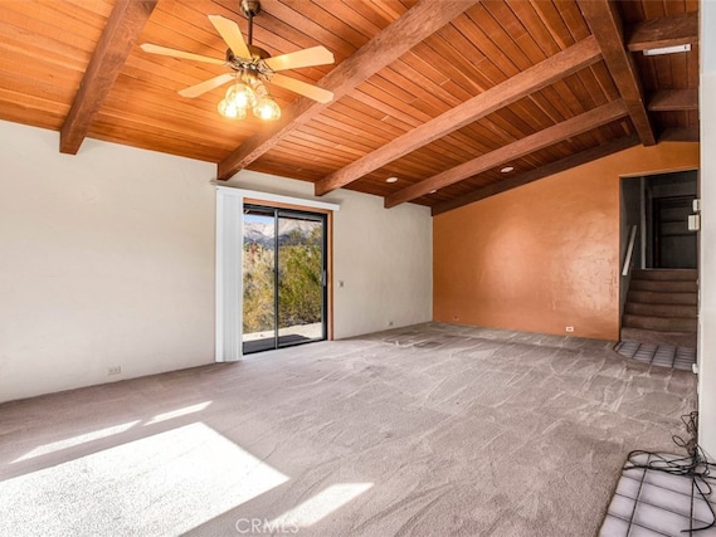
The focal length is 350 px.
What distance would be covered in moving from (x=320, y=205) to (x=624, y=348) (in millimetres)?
5291

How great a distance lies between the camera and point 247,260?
5462 mm

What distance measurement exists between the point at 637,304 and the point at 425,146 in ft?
16.2

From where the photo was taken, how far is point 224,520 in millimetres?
1797

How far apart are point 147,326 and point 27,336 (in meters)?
1.03

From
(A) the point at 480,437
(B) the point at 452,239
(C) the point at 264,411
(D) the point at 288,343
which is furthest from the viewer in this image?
(B) the point at 452,239

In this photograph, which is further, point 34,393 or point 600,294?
point 600,294

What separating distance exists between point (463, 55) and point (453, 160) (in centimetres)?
258

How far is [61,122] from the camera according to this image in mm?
3610

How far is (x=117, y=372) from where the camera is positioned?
160 inches

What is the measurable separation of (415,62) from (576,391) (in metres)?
3.60

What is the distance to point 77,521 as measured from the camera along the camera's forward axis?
5.99 ft

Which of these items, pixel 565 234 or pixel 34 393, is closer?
pixel 34 393

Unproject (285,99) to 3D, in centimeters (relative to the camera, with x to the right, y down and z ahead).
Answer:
(-74, -174, 363)

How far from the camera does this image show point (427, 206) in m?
8.25

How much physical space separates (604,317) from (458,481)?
5365mm

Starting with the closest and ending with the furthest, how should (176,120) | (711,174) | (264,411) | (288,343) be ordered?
(711,174) < (264,411) < (176,120) < (288,343)

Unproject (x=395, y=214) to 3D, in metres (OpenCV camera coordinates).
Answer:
(0.82, -1.16, 7.46)

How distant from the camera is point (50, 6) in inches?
93.6

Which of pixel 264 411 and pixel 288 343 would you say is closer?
pixel 264 411

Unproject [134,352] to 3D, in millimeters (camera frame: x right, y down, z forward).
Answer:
(-2599, 980, 4177)

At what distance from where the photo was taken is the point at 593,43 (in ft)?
9.93

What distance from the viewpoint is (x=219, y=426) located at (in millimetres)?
2865
